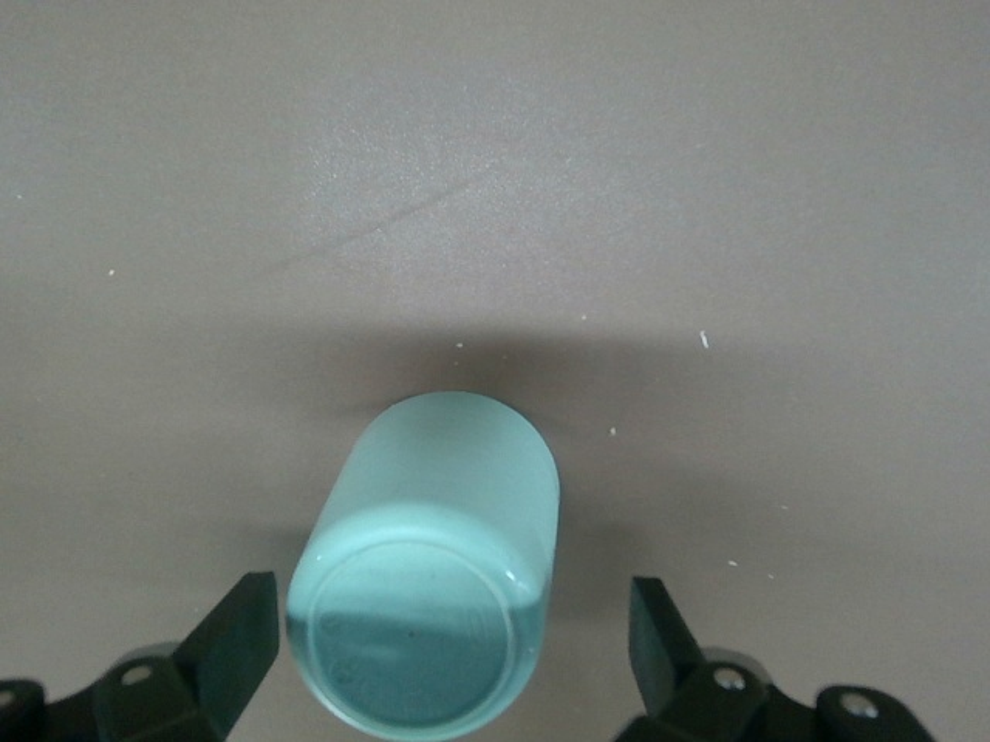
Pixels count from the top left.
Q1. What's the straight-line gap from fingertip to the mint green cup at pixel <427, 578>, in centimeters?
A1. 4.4 cm

